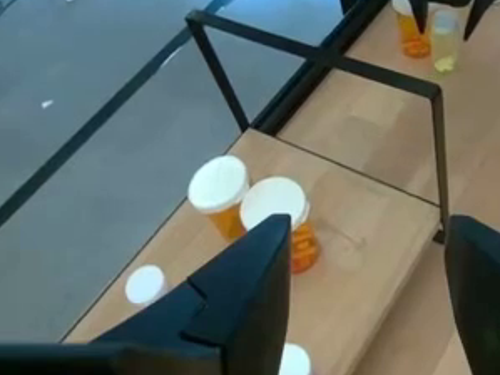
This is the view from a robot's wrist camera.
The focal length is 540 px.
(1) What's farther from the viewpoint: the white cap at (216, 188) or the bottle at (445, 32)?
Solution: The bottle is the more distant one.
(2) Find the true width of the white cap at (216, 188).
Solution: 1.7 in
